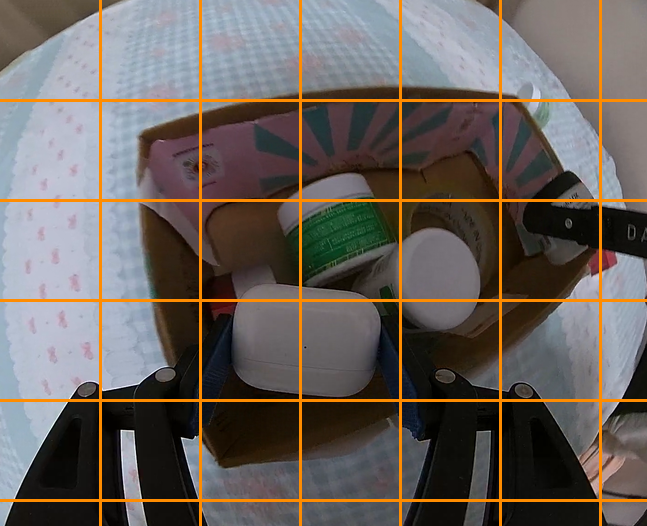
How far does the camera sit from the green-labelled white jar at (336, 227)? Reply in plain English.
From where the picture was taken, the green-labelled white jar at (336, 227) is about 17.0 centimeters away.
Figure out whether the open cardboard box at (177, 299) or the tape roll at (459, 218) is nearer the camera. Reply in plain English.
When the tape roll at (459, 218) and the open cardboard box at (177, 299) are compared by distance to the camera, the closer is the open cardboard box.
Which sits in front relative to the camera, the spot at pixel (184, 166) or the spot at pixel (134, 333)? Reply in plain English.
Comparing the spot at pixel (184, 166) with the spot at pixel (134, 333), the nearer to the camera is the spot at pixel (184, 166).
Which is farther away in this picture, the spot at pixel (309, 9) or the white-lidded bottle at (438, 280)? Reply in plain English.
Ranking the spot at pixel (309, 9) and the white-lidded bottle at (438, 280) by depth, the farther comes out as the spot at pixel (309, 9).
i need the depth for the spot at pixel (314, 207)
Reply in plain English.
The depth of the spot at pixel (314, 207) is 17.4 centimeters.
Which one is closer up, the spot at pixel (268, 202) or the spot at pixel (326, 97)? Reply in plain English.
Comparing how far the spot at pixel (268, 202) and the spot at pixel (326, 97) are from the camera, the nearer is the spot at pixel (326, 97).
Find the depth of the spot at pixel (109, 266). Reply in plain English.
From the look of it, the spot at pixel (109, 266) is 18.5 centimeters from the camera.
